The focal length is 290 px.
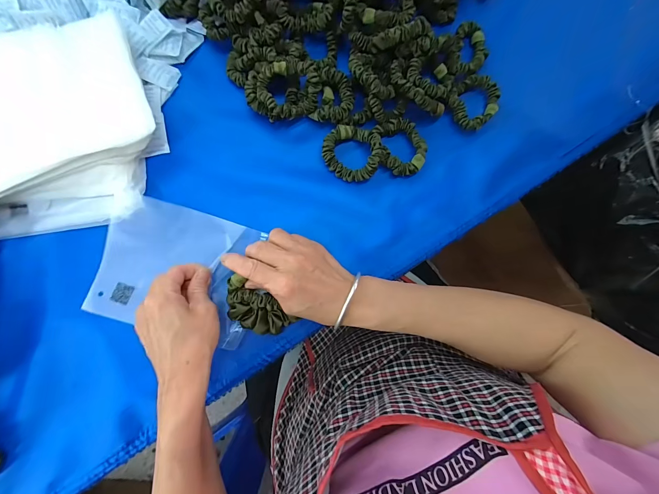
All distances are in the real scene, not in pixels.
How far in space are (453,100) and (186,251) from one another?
1.184 ft

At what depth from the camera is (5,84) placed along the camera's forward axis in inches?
11.66

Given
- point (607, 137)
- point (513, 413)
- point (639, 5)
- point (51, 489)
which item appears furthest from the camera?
point (639, 5)

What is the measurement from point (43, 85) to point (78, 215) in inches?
5.34

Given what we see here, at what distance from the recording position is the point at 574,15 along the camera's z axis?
15.12 inches

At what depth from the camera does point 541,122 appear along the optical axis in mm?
365

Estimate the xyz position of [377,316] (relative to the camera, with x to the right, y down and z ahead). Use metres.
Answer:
(0.046, 0.067, 0.277)

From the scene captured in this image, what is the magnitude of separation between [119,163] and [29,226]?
131mm

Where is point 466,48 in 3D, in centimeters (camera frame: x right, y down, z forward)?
(17.6, -25.5, 37.0)

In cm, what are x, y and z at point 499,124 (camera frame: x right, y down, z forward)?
(21.4, -15.4, 36.2)

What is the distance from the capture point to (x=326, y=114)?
0.327m

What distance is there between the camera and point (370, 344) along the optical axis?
1.221 ft

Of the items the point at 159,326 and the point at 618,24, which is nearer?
the point at 159,326

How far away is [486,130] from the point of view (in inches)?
14.17

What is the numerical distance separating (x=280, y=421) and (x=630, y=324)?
1.877 ft

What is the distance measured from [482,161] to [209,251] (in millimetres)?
343

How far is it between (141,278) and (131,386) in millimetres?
113

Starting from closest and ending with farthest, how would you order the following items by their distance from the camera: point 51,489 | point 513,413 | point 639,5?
point 513,413
point 51,489
point 639,5

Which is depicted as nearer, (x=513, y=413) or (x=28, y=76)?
(x=513, y=413)

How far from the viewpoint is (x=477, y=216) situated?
340mm

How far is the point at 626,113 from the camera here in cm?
36.2

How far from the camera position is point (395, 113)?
34.2 centimetres
